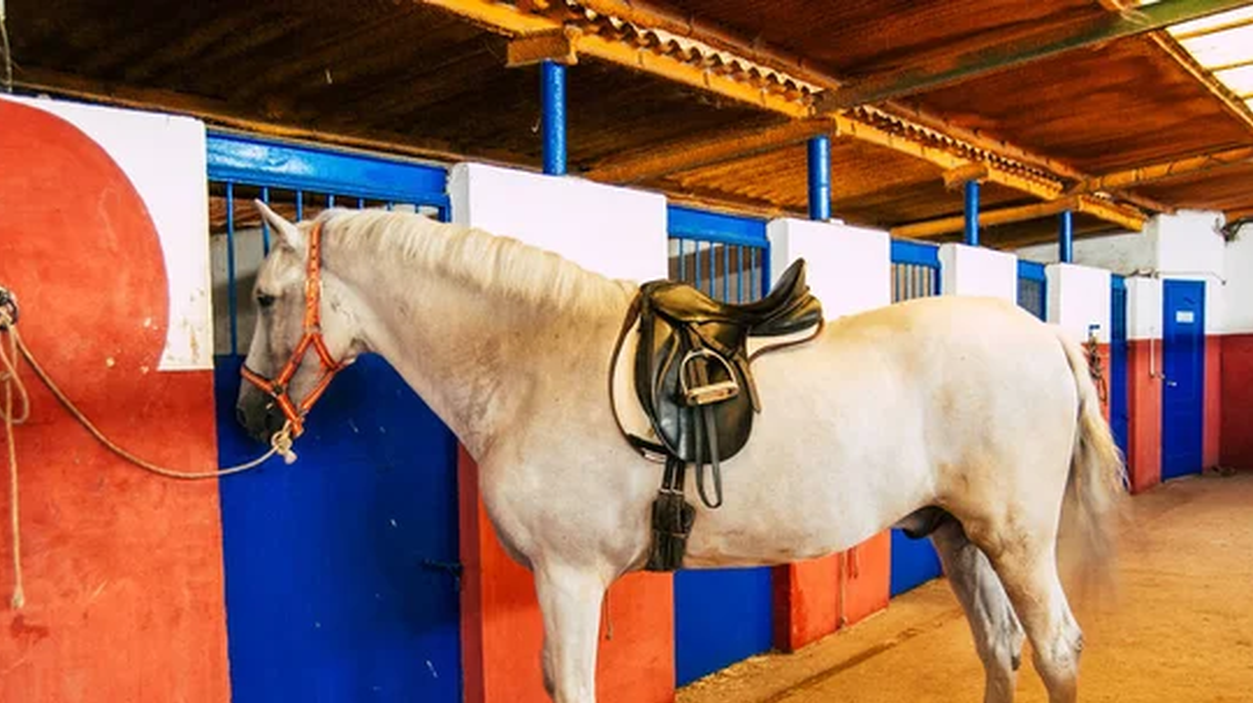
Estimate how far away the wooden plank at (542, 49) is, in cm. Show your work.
Edges: (505, 48), (577, 46)
Physical size ≈ 26.0 cm
Apparent size = √((577 − 505)² + (48 − 46)²) = 72 px
Focal length ≈ 950 px
Depth = focal length × physical size ÷ apparent size = 950 × 26.0 ÷ 72 = 343.1 cm
